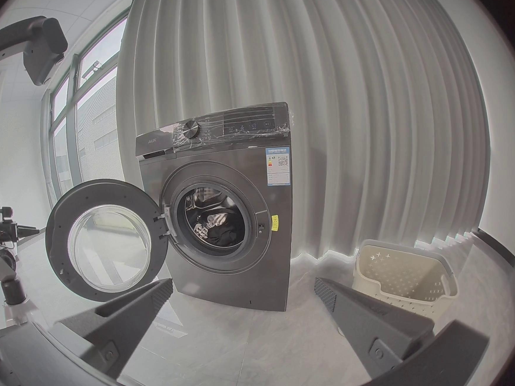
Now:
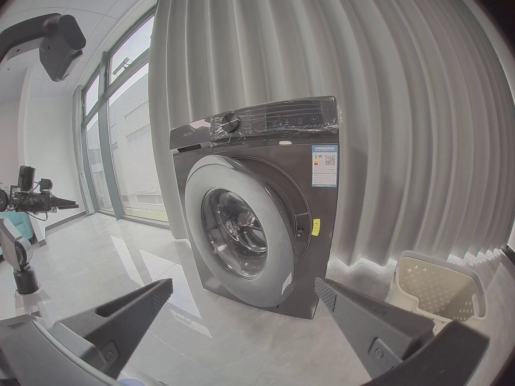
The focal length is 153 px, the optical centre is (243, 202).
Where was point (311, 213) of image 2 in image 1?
[269, 210]
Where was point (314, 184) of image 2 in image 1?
[270, 183]
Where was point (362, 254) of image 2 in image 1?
[329, 246]
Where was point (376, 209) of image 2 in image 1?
[338, 203]
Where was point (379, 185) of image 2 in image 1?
[340, 181]
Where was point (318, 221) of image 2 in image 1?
[276, 217]
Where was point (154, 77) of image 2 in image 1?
[122, 82]
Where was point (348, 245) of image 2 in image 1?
[315, 239]
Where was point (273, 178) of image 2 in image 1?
[232, 180]
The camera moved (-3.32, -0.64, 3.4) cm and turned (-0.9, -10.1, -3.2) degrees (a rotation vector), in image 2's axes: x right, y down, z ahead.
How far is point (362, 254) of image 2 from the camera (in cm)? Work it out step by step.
In image 1: (329, 246)
Lens distortion: too large to triangulate
Depth by eye ≈ 81.5 cm
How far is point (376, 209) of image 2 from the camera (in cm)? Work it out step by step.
In image 1: (338, 203)
Lens distortion: too large to triangulate
Depth by eye ≈ 71.3 cm
